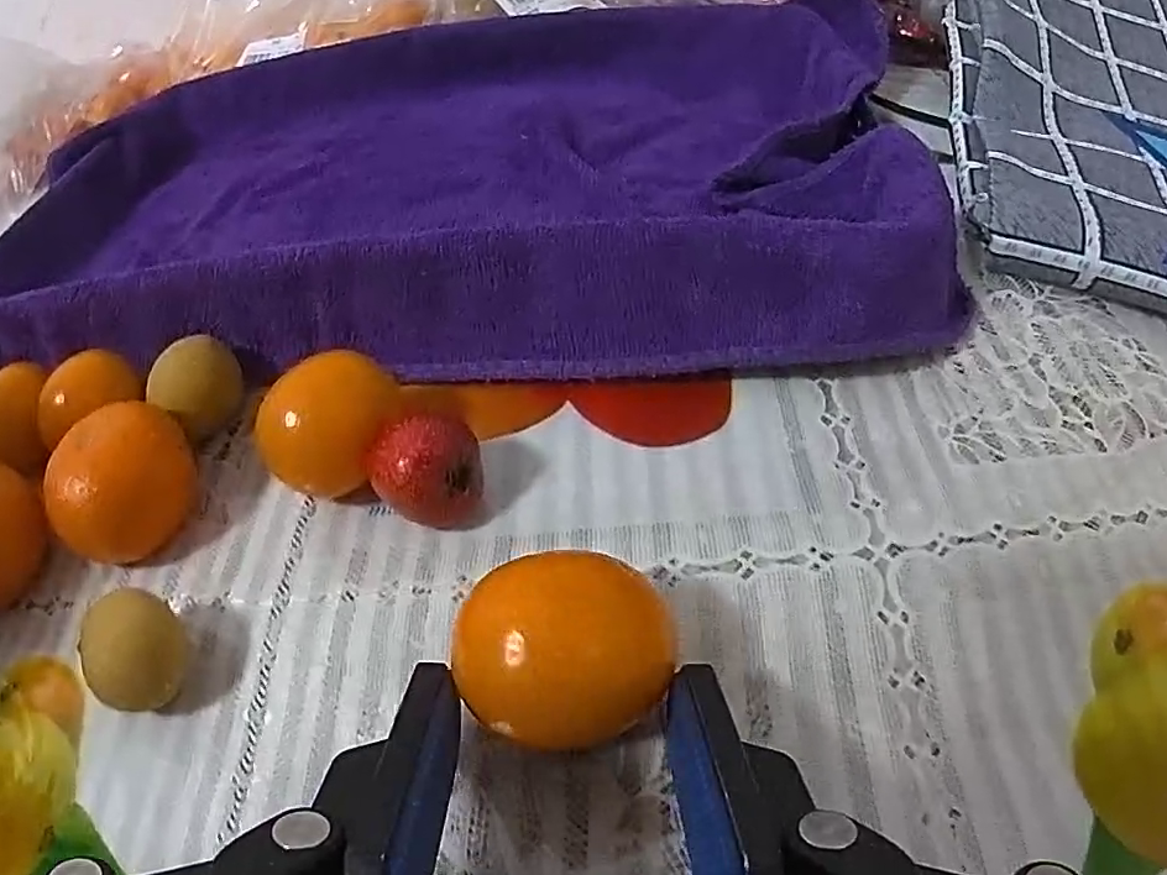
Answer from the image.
I need to know which of the grey checked cushion @ column 1074, row 33 and the red fruit @ column 422, row 457 is farther from the camera. Tell me briefly.
Answer: That's the grey checked cushion.
What's the distance from my viewpoint to the pale round fruit @ column 132, row 642? Give it in centimetres. Tell me briefly.
Answer: That's 12.8 centimetres.
teleop here, will the red fruit @ column 422, row 457 fit between the pads at 1.1 centimetres open? Answer yes or no.
Answer: No
depth from camera for the purple towel @ column 607, row 189
Give it in centimetres. Tell me briefly.
Answer: I'd estimate 22.3 centimetres.
